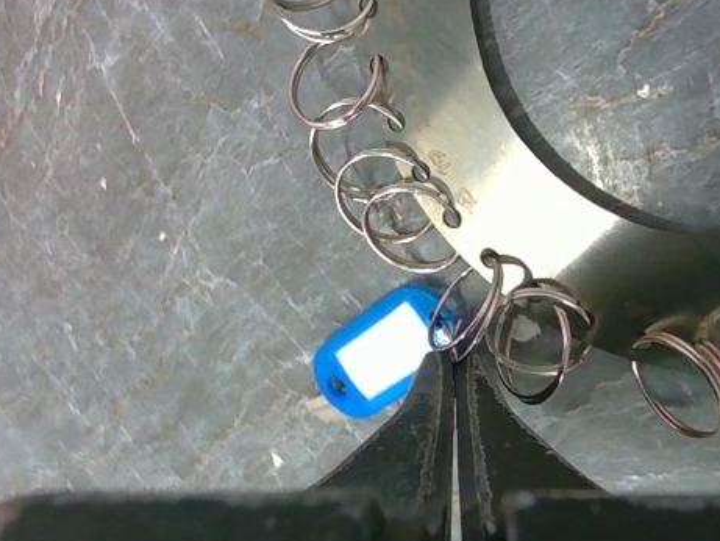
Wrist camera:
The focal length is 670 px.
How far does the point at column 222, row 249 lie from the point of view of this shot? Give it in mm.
The depth is 191 mm.
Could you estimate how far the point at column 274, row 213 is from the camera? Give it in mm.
About 176 mm from the camera.
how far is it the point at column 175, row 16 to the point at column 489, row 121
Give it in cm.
They're about 8.9 cm apart.
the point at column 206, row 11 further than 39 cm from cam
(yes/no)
No.
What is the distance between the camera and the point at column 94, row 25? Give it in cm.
About 19.5 cm from the camera.
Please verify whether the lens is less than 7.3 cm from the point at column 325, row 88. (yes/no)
No.
